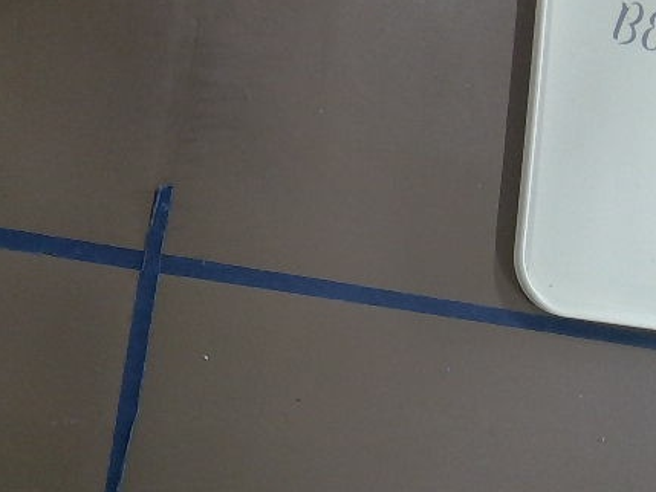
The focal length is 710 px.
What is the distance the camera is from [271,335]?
1.209 feet

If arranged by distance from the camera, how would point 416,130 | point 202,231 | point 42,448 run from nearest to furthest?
point 42,448, point 202,231, point 416,130

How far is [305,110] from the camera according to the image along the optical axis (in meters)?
0.387

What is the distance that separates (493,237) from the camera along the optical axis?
0.413 m

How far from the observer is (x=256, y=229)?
0.372 meters

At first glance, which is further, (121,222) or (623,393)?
(623,393)

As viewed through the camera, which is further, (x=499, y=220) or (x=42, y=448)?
(x=499, y=220)

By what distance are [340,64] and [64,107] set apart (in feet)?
0.477

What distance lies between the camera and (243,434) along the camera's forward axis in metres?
0.359

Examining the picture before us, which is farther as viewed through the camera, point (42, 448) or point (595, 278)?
point (595, 278)

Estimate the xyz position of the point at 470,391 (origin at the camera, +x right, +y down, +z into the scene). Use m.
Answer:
(0.081, 0.083, 0.399)

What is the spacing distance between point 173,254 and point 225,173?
5.0 centimetres

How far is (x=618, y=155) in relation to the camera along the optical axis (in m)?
0.444

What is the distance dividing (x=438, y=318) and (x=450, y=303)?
1.2 cm

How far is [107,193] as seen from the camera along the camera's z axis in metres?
0.352

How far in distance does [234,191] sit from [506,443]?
0.210m

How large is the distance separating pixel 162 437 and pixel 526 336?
213 millimetres

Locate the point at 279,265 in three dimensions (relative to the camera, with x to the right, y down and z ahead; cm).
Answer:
(-2.6, 1.0, 37.4)

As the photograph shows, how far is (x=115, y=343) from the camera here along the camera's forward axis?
1.133 feet

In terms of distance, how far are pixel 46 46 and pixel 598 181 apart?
0.320m

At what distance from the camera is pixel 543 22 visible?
432 millimetres

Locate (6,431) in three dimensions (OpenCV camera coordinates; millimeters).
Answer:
(-148, 86, 327)

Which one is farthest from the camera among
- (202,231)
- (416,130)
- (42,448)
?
(416,130)
